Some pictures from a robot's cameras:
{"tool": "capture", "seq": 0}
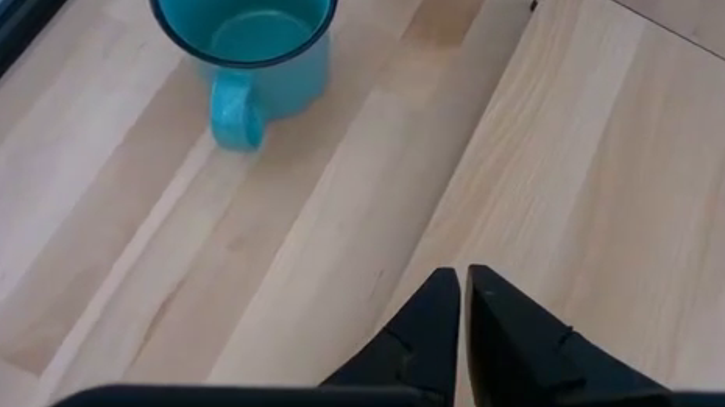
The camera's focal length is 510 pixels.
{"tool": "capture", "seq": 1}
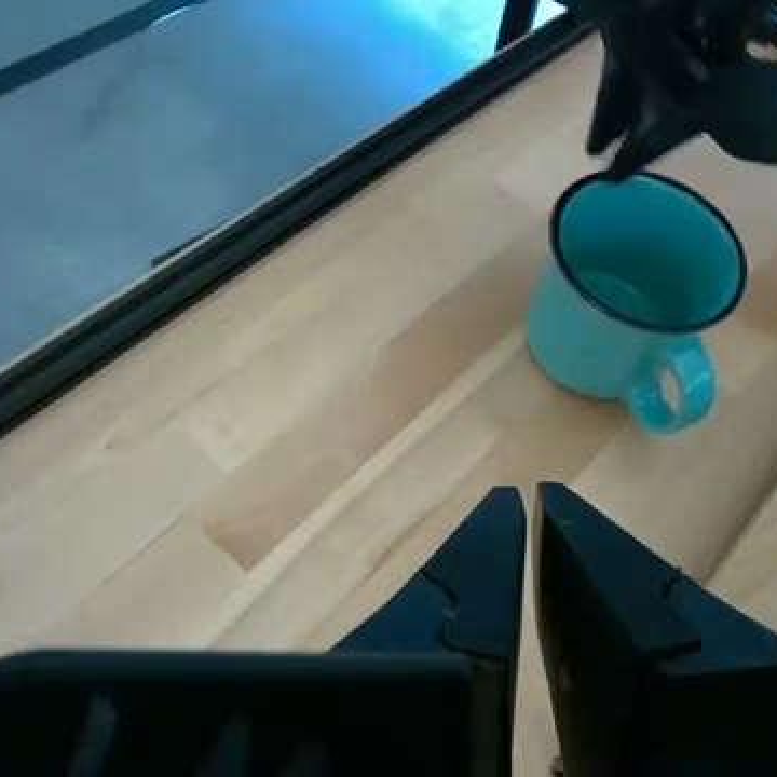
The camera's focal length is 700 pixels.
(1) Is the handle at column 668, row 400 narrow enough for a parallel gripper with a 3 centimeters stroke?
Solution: No
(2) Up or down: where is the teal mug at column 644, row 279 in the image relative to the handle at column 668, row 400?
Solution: Up
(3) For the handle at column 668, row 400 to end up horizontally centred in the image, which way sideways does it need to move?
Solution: Left
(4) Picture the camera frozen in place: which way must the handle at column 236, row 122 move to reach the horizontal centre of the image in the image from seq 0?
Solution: Right
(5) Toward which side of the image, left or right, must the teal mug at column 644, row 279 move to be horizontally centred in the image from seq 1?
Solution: Left
